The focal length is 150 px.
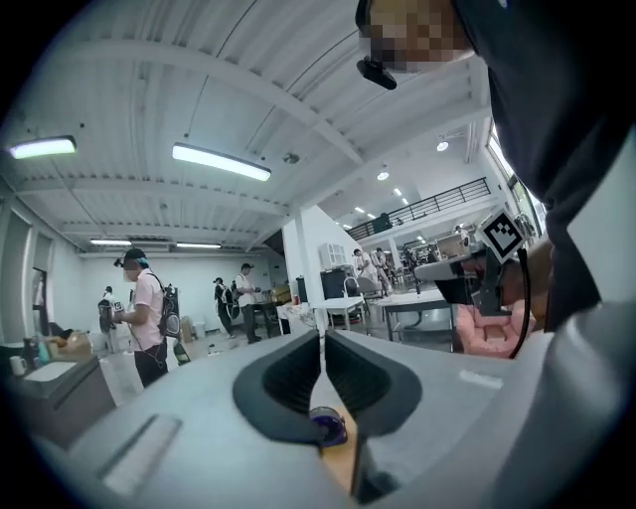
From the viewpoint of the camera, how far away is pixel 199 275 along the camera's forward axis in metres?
3.967

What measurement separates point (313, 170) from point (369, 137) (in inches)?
38.71

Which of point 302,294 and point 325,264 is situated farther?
point 325,264

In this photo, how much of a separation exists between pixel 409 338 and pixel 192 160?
326.5cm

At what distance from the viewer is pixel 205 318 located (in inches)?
149.73

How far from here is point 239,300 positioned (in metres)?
2.984

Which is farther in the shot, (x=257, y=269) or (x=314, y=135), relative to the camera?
(x=257, y=269)

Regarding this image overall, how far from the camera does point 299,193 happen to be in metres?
2.826

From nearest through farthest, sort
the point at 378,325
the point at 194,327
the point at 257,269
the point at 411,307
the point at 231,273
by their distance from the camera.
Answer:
the point at 411,307 < the point at 378,325 < the point at 194,327 < the point at 231,273 < the point at 257,269

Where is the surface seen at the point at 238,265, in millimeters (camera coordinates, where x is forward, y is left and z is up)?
(4885, 2841, -293)

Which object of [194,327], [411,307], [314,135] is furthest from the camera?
[194,327]

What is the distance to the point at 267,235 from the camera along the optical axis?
3.970 metres

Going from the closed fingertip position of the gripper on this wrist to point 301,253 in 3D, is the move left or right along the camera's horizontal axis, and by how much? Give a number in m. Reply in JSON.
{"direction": "left", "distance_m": 0.345}

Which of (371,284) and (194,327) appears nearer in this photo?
(371,284)

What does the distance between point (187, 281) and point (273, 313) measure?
294.0cm

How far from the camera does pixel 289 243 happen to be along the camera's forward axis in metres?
3.670

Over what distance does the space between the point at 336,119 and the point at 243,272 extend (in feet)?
10.860

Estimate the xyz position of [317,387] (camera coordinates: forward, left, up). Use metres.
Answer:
(1.324, 0.020, -1.397)

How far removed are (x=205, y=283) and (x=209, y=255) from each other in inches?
35.23

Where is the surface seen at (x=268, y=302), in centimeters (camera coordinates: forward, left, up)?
(321.6, 113.6, -101.8)

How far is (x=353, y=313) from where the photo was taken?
8.146 feet

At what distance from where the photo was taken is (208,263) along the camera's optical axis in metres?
4.216

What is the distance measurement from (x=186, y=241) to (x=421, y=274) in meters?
5.005

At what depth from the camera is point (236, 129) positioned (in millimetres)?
1259

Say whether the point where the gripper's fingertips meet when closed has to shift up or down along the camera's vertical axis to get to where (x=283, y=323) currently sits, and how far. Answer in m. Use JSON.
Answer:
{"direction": "down", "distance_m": 1.129}

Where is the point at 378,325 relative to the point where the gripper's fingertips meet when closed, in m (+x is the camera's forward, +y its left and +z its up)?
(1.991, -0.889, -0.987)

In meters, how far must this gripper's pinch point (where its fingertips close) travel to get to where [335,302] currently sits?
2.209
